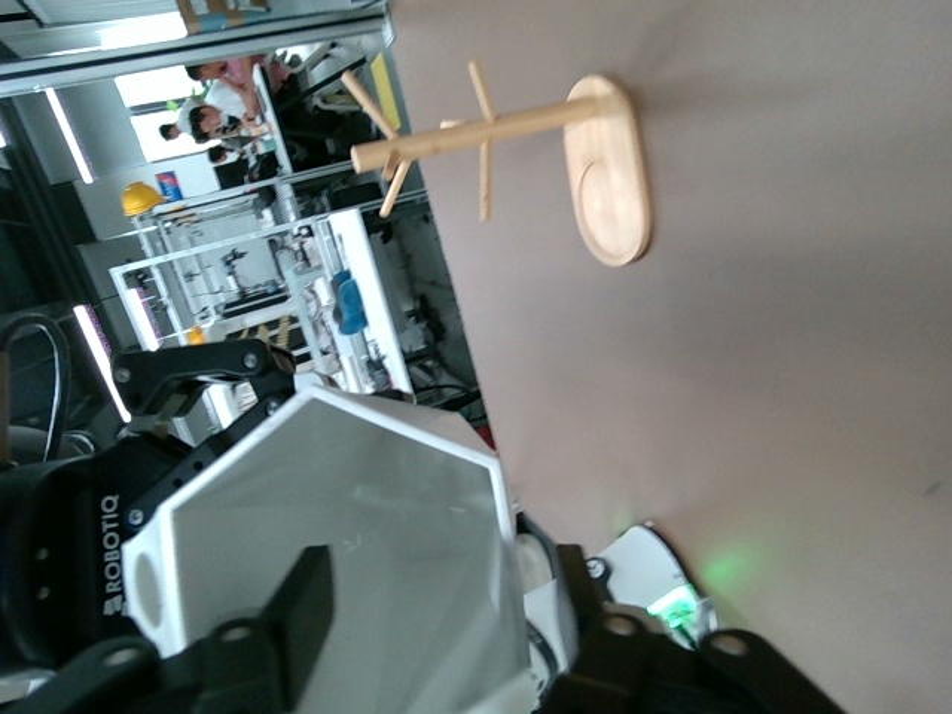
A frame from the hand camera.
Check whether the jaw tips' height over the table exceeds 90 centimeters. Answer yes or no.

no

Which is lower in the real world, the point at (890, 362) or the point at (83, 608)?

the point at (890, 362)

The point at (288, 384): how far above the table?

roughly 42.3 centimeters

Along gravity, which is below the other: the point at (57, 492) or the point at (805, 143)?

the point at (805, 143)

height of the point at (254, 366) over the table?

roughly 43.2 centimeters

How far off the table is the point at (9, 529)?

roughly 52.2 centimeters

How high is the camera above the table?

roughly 42.0 centimeters

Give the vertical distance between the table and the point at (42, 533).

roughly 51.6 centimeters

